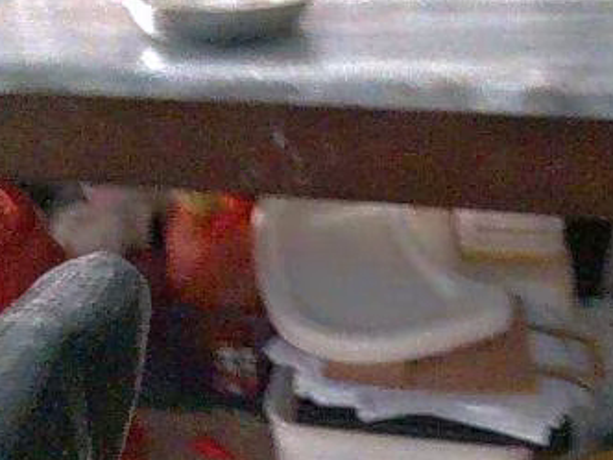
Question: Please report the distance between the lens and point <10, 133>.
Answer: Depth: 48.3 centimetres.

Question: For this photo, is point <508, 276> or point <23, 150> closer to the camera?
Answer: Point <23, 150>, I think.

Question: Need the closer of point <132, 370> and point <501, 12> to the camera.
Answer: Point <132, 370>, it seems.

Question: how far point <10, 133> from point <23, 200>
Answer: Roughly 35.0 centimetres.

